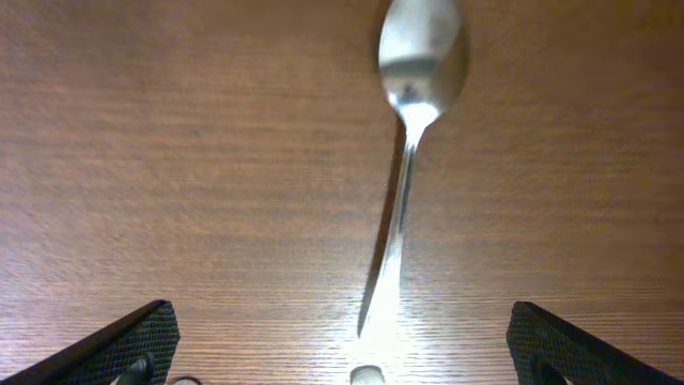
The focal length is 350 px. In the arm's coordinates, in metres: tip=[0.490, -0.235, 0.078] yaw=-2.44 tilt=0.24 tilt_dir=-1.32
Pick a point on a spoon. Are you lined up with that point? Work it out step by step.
Spoon: pixel (423, 37)
Going straight down, the gripper lands at: (322, 226)
Gap right in the picture ≈ 0.044 m
Gap up in the picture ≈ 0.088 m
Picture right, in the arm's axes = (cos(yaw), sin(yaw)) = (cos(-2.44), sin(-2.44)) = (-0.764, -0.645)
Picture up, in the arm's axes = (-sin(yaw), cos(yaw)) = (0.645, -0.764)
Move = gap right × picture right + gap up × picture up = 0.044 × (-0.764, -0.645) + 0.088 × (0.645, -0.764) = (0.023, -0.096) m
New position = tip + move = (0.490, -0.235) + (0.023, -0.096) = (0.513, -0.331) m
Length of the move = √(0.023² + (-0.096)²) = 0.099 m
Lined up (within 0.02 m)? 0.099 ≥ 0.02, so no
